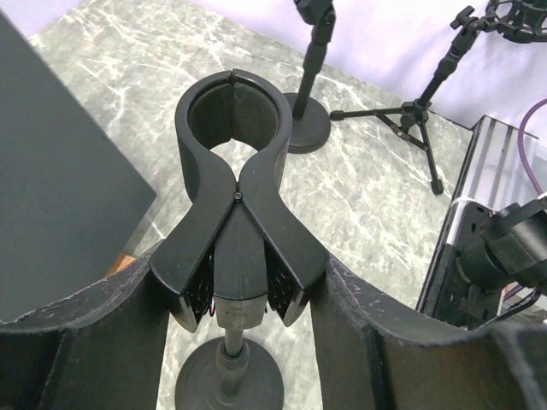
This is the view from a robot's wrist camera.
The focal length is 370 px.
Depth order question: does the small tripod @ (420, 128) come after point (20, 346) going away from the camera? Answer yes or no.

yes

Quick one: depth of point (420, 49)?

approximately 596 mm

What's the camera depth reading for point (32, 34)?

approximately 583 mm

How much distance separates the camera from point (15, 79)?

approximately 287 mm

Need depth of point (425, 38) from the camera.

approximately 579 mm

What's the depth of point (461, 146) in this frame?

approximately 598 mm

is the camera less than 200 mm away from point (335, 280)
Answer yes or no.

yes

